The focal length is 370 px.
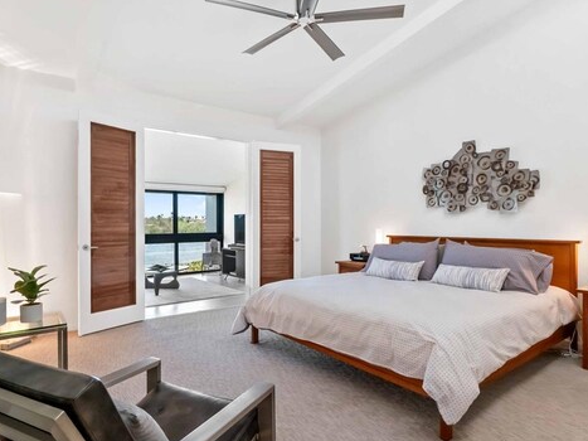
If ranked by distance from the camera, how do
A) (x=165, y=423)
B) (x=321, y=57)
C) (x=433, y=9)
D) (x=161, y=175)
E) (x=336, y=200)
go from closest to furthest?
(x=165, y=423), (x=433, y=9), (x=321, y=57), (x=336, y=200), (x=161, y=175)

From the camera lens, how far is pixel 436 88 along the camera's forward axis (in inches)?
177

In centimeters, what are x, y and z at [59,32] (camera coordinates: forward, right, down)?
(333, -197, -158)

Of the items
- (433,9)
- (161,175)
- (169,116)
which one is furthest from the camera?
(161,175)

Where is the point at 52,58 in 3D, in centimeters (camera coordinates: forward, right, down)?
(377, -231, -154)

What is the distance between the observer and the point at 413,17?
3711 millimetres

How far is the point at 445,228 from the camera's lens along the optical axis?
14.2 feet

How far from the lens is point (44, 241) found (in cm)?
407

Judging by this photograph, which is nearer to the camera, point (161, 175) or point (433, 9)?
point (433, 9)

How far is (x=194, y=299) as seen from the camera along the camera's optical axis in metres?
5.73

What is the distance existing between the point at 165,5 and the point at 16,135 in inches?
82.4

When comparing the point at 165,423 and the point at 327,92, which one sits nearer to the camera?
the point at 165,423

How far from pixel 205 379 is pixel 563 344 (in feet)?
10.5

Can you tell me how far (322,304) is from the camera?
2.74m

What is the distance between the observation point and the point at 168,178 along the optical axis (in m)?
8.50

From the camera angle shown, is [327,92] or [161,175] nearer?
[327,92]

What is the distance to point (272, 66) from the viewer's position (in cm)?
436

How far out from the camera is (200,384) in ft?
8.77

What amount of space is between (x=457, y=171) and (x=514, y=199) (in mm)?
697

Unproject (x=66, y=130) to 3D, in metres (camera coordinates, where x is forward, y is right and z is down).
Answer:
(4.24, -2.47, -0.97)

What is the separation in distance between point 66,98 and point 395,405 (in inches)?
175

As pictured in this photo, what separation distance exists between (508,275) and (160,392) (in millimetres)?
2804

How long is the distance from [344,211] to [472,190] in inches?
84.8
